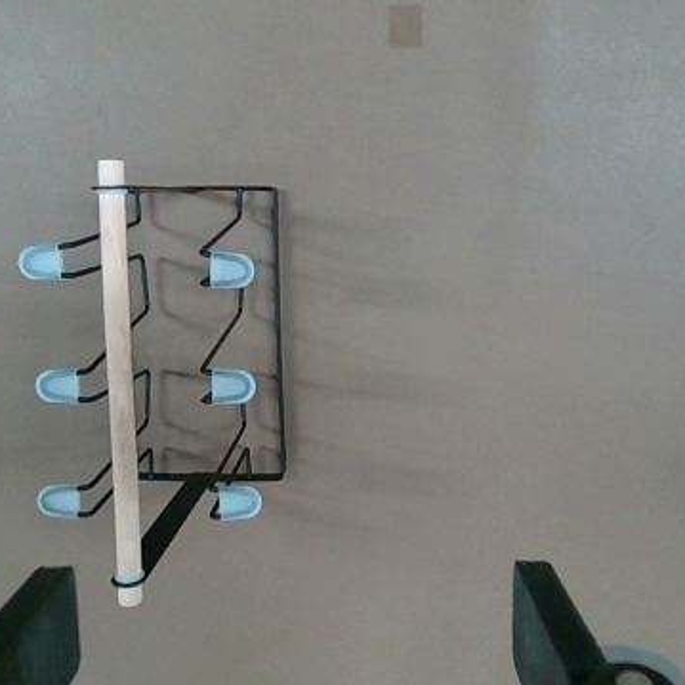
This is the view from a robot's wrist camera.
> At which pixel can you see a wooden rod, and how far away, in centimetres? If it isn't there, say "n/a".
(121,384), 39.5 centimetres
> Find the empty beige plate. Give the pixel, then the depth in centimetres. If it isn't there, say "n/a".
n/a
